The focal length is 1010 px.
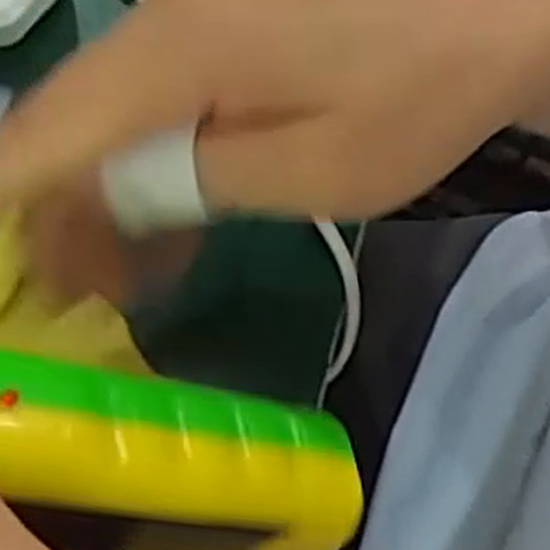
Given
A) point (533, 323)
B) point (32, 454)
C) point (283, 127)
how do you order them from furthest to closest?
point (533, 323) > point (283, 127) > point (32, 454)

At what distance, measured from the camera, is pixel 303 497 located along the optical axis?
234 millimetres

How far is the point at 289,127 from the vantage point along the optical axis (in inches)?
8.11

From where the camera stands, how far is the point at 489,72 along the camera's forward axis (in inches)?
8.70

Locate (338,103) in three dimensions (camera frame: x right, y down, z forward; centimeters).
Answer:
(1.3, -3.5, 20.3)

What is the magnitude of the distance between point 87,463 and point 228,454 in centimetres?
3.7

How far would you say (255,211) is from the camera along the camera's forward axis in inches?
8.58

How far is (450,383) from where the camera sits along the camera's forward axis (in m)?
0.411

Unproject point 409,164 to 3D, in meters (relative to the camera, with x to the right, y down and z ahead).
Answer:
(0.029, -0.024, 0.218)

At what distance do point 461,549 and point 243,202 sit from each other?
0.769 feet

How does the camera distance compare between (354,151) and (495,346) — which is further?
(495,346)

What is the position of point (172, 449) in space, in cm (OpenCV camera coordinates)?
(-2.1, 3.6, 20.8)

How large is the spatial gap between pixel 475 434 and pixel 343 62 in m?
0.241

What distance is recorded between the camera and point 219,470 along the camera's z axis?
8.56 inches

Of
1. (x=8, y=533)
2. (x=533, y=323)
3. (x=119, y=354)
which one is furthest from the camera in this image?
(x=533, y=323)

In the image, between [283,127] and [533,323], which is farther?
[533,323]

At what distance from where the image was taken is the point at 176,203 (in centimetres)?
21.8

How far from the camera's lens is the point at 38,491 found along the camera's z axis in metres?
0.186

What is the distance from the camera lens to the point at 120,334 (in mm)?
295

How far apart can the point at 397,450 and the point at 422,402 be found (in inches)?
0.86

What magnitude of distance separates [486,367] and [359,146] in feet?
0.722

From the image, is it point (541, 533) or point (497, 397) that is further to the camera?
point (497, 397)
